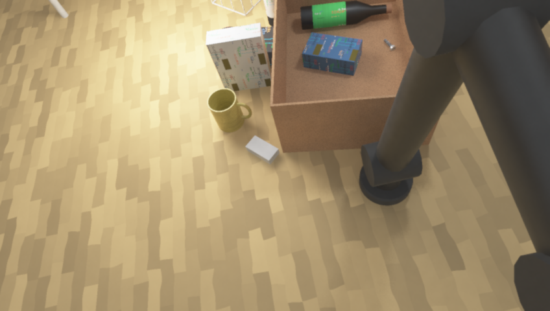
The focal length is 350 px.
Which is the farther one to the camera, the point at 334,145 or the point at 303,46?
the point at 303,46

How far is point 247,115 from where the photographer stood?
1068 millimetres

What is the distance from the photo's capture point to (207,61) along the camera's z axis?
1.259m

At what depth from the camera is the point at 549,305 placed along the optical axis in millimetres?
339

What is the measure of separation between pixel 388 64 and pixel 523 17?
0.821 metres

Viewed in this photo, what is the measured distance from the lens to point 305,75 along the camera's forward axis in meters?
1.150

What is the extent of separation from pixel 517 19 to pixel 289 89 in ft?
2.726

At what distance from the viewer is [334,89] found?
1103mm

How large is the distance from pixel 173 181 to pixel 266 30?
57.8cm

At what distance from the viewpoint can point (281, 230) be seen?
35.74 inches

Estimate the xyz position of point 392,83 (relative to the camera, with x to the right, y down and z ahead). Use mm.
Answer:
(359, -221, 1080)

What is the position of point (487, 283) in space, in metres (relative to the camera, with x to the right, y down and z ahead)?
(0.465, 0.281, 0.775)

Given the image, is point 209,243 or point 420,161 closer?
point 420,161

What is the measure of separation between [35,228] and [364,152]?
3.130ft

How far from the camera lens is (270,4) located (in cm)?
121.0

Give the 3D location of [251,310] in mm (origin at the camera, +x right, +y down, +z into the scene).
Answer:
(-55, 361, 825)

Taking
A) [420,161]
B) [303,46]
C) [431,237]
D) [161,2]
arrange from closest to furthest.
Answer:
1. [420,161]
2. [431,237]
3. [303,46]
4. [161,2]

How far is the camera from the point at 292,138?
95.3 centimetres

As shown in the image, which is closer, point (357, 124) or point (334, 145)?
point (357, 124)

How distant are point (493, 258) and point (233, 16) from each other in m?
1.154

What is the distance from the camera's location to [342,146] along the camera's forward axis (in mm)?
981

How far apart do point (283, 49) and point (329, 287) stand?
723mm

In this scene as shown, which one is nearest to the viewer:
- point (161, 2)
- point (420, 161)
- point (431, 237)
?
point (420, 161)
